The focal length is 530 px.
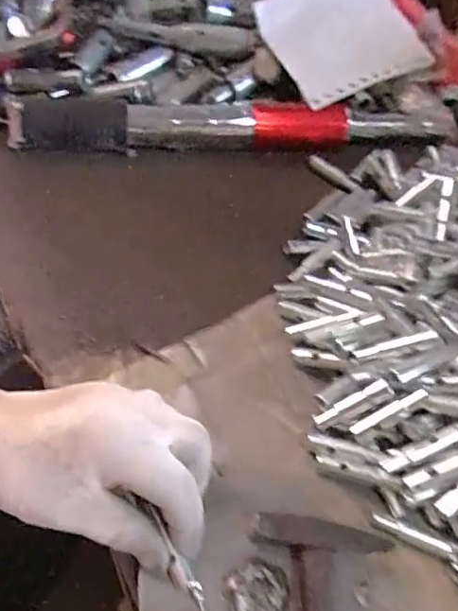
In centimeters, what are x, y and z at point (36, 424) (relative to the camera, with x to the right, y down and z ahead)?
(-9.7, 6.0, 25.5)

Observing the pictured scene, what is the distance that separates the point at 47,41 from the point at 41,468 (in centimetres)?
39.2

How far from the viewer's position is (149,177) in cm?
55.4

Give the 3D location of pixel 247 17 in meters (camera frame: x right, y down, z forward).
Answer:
(0.013, -0.261, 0.521)

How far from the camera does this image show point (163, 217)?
1.978 ft

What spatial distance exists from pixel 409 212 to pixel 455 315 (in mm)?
102

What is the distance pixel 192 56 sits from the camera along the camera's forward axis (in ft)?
1.745

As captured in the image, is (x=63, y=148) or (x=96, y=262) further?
(x=96, y=262)

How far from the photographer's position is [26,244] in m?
0.636

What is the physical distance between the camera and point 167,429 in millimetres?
278

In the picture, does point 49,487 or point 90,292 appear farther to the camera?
point 90,292

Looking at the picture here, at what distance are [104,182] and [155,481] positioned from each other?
1.229ft

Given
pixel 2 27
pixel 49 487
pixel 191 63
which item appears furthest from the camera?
pixel 191 63

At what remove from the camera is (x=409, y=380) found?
0.345 m

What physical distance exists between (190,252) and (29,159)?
8.30 inches

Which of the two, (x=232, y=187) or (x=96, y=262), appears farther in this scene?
(x=96, y=262)

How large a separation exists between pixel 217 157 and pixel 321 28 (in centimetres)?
15.6

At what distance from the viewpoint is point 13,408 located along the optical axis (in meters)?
0.267

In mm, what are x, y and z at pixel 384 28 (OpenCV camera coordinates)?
(146, -266, 571)

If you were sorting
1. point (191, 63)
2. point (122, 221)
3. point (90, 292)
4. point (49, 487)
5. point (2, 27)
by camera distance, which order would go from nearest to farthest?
point (49, 487), point (2, 27), point (191, 63), point (122, 221), point (90, 292)

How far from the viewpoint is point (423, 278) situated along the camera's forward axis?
1.298ft

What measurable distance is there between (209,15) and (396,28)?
189 millimetres

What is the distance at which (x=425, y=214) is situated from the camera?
0.428 m
